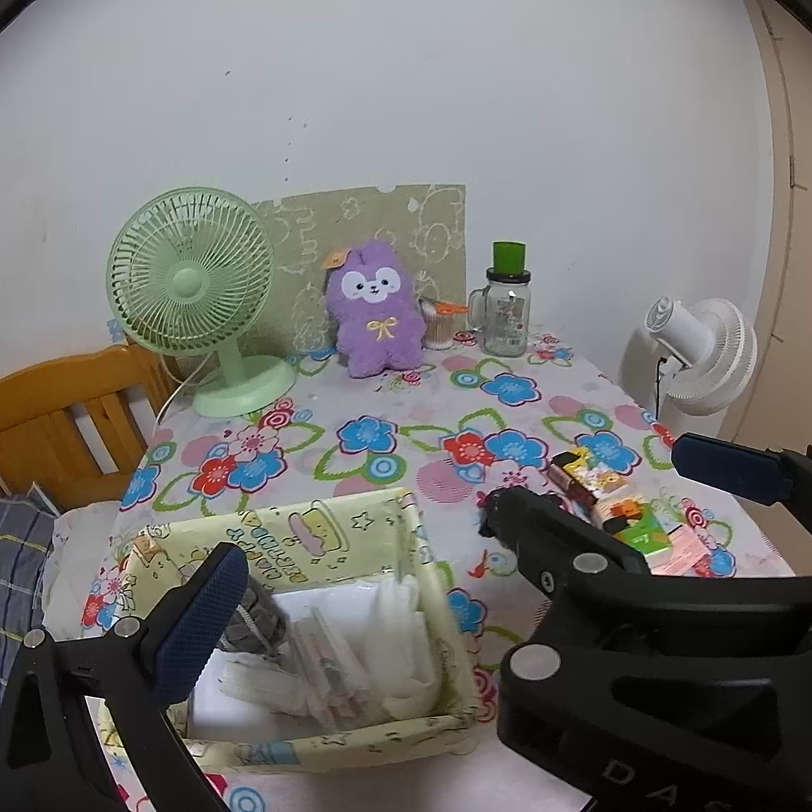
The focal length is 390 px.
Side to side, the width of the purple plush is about 12.6 centimetres.
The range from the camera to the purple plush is 54.9 centimetres.
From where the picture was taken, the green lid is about 52.4 centimetres away.
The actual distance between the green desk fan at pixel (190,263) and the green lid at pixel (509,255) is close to 44.4 centimetres.
